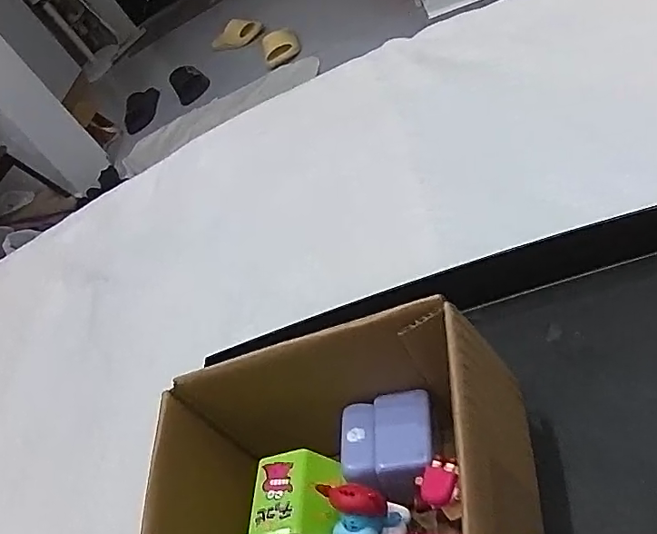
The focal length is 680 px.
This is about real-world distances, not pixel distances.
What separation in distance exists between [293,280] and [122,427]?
16.5cm

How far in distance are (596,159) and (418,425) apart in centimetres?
22.2

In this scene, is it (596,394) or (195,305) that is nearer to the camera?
(596,394)

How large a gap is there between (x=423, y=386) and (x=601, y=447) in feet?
0.279

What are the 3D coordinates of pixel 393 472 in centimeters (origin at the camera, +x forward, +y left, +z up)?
(27.1, -2.6, -8.5)

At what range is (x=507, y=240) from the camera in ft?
1.293

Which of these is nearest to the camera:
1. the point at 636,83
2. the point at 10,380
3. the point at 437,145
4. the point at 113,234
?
the point at 636,83

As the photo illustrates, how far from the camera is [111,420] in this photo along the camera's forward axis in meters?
0.488

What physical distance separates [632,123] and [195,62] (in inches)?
79.85

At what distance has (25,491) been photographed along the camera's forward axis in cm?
49.6

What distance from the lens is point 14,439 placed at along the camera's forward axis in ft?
1.830

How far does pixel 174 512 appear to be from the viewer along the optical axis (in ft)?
0.900

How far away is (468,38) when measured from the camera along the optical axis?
1.885 ft

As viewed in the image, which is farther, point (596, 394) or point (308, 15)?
point (308, 15)

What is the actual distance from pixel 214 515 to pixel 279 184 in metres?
0.334

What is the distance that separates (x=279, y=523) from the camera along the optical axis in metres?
0.271

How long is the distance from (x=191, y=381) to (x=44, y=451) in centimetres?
29.3

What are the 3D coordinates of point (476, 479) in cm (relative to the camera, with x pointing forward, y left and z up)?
(20.5, -4.7, -6.7)

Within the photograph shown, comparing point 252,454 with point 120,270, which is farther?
point 120,270

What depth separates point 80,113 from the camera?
235.3 cm

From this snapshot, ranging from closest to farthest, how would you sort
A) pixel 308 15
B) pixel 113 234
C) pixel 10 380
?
1. pixel 10 380
2. pixel 113 234
3. pixel 308 15

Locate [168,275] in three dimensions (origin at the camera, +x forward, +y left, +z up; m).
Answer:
(0.578, 0.138, -0.004)

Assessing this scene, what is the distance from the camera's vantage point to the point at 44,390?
576 millimetres
